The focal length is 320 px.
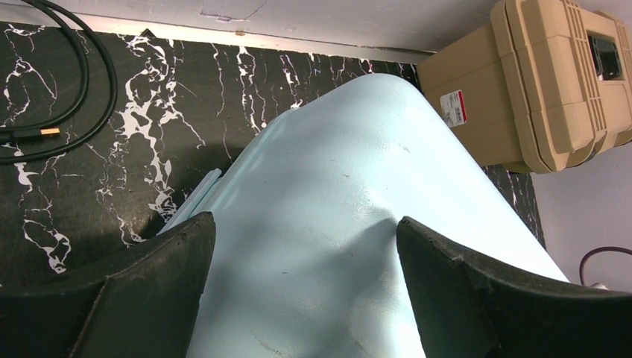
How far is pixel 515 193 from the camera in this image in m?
0.743

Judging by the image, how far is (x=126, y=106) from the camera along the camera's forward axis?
31.6 centimetres

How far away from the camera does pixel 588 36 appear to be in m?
0.485

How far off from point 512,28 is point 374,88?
0.352m

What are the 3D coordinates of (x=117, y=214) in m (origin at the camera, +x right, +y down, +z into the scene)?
(-0.181, 0.030, 0.299)

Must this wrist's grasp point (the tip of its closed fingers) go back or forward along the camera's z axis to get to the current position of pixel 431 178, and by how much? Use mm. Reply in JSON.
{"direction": "forward", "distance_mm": 36}

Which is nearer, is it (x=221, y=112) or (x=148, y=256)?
(x=148, y=256)

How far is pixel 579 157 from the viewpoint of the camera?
1.449ft

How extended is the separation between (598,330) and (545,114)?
18.37 inches

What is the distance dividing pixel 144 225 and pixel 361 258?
245 millimetres

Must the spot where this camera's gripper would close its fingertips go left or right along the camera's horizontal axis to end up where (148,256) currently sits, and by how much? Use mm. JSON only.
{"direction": "left", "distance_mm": 44}

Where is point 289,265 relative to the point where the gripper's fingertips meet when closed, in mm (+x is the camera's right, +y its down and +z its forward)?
(-7, 21, -2)

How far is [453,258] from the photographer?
9.3 cm

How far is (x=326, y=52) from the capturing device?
47.6cm

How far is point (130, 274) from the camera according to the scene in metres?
0.080

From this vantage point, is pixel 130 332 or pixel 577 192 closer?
pixel 130 332

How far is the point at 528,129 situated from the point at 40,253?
1.836 ft

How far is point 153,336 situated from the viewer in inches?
3.60

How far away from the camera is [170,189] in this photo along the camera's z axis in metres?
0.329

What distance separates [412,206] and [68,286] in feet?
0.490

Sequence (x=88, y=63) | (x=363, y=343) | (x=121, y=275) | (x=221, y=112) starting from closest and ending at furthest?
(x=121, y=275) → (x=363, y=343) → (x=88, y=63) → (x=221, y=112)

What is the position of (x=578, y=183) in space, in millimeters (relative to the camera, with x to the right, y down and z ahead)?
(636, 2, 753)

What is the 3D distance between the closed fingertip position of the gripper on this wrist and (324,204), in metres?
0.016

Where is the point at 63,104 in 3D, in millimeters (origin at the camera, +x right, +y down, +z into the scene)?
(-223, -71, 288)

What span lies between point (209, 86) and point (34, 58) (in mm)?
155

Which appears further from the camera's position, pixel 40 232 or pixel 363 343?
pixel 40 232

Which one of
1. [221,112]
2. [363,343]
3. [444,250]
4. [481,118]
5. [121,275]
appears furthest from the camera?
[481,118]
